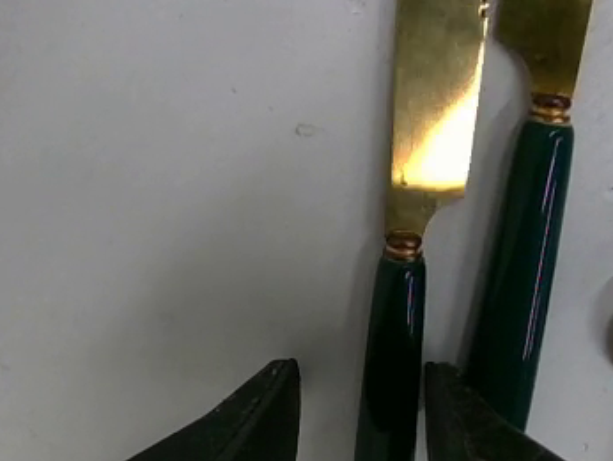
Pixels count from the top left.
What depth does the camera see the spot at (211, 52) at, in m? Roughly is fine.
It's 0.13m away.
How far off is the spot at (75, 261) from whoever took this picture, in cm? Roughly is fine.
Estimated at 15cm.
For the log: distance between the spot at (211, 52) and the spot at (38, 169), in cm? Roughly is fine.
Best guess: 4cm.
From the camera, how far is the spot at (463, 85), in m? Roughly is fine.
Its depth is about 0.13m.
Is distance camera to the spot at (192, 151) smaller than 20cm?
Yes.
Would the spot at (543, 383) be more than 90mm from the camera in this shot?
Yes.
